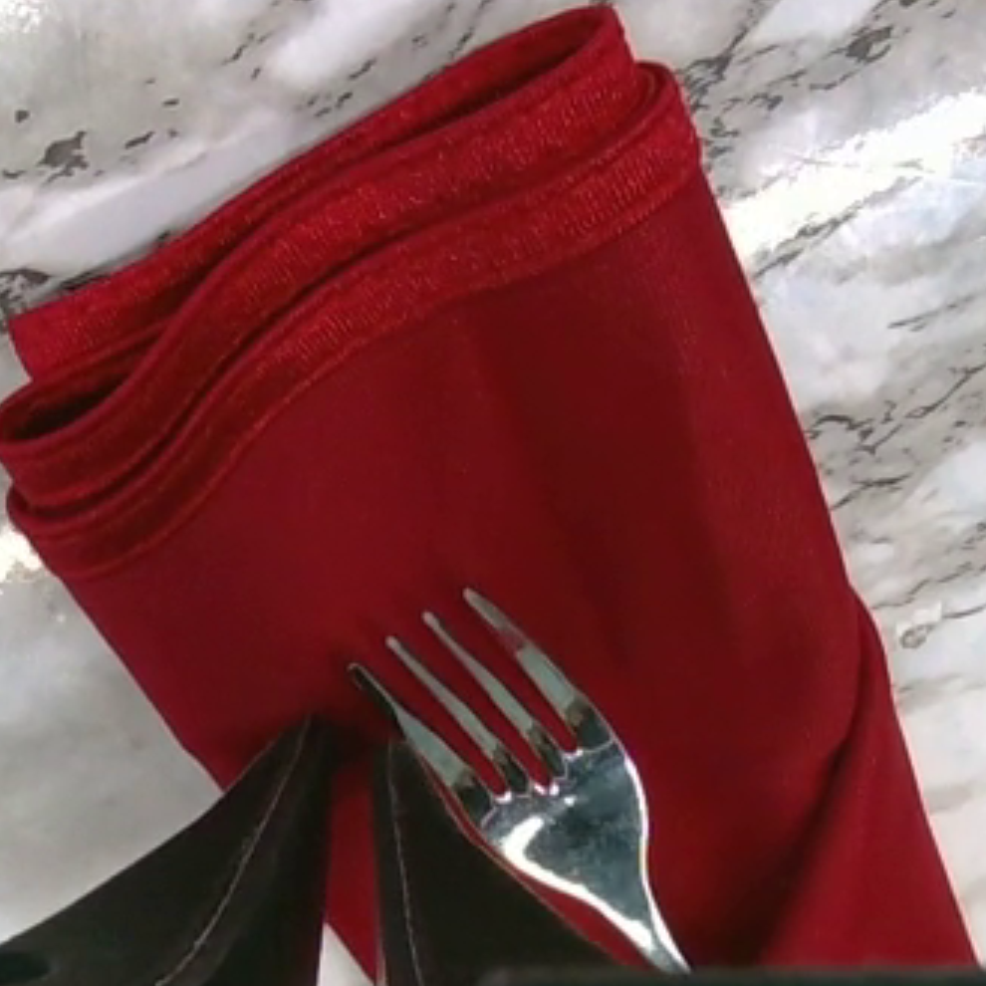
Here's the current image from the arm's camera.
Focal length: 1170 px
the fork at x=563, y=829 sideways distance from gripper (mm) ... right 31
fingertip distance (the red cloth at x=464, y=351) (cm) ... 5
